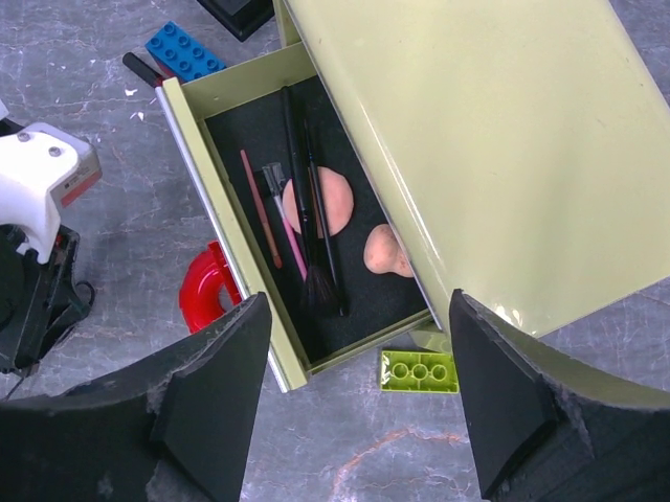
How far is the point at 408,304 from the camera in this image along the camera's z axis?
37.2 cm

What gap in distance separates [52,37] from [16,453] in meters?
0.497

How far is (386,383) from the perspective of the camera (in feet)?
1.213

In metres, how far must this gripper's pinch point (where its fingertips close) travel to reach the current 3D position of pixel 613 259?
0.137

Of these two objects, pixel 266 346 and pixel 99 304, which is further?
pixel 99 304

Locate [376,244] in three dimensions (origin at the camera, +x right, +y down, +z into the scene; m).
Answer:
(0.033, -0.005, 0.348)

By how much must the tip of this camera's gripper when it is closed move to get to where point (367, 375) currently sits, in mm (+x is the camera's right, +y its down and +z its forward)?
(21, 89, 235)

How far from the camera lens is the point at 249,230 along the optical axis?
14.85 inches

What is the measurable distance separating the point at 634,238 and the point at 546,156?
0.186ft

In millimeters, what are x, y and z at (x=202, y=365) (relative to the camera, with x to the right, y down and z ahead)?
(-25, 22, 89)

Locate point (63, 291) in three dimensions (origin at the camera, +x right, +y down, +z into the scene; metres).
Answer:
(-0.194, 0.029, 0.336)

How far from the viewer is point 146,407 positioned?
67 millimetres

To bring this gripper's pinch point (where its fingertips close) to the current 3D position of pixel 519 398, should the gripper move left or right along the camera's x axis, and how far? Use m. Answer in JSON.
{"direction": "right", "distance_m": 0.026}

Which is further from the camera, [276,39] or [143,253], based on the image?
[276,39]

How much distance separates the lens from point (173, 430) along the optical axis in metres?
0.075

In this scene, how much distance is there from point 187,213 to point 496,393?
35.7cm

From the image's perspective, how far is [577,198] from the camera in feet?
0.690

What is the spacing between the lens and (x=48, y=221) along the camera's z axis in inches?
10.60

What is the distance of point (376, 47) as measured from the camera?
232mm

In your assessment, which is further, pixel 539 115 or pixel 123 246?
pixel 123 246

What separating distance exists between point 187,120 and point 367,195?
15.1 centimetres

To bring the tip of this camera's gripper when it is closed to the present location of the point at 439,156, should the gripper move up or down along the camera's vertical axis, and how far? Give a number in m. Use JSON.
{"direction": "up", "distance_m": 0.064}

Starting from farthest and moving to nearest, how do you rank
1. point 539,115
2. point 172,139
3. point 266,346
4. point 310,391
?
point 172,139 > point 310,391 > point 539,115 > point 266,346

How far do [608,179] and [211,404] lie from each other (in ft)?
0.674

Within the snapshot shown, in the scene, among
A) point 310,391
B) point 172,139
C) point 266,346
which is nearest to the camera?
point 266,346

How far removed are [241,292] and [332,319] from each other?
8.5cm

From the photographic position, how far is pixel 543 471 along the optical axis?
70 millimetres
